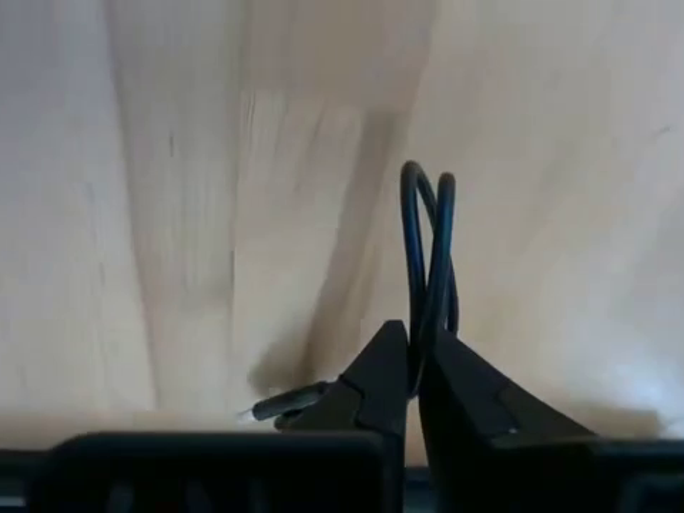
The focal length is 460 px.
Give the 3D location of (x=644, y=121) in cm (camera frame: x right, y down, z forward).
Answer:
(9.1, -4.0, 13.3)

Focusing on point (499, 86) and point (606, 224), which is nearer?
point (499, 86)

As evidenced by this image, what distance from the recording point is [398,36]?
11.9 cm

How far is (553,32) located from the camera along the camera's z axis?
0.12m

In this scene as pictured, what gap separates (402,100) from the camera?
0.419 feet

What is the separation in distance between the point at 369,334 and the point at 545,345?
0.07 metres

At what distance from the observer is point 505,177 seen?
0.463 feet

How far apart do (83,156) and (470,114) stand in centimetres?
11.0

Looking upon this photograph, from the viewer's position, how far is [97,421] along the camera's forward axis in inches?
7.51

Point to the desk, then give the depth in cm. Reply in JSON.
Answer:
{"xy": [118, 214], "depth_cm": 14.2}

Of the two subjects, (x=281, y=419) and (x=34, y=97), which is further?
(x=281, y=419)

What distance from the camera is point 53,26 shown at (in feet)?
0.38

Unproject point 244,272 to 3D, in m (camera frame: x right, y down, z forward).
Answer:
(-0.032, 0.006, 0.155)

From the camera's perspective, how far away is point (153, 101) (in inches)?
4.95

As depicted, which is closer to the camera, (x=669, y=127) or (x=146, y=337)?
(x=669, y=127)

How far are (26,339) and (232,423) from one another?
3.25 inches

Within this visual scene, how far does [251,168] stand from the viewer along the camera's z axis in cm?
13.7

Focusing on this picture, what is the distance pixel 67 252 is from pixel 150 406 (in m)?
0.07
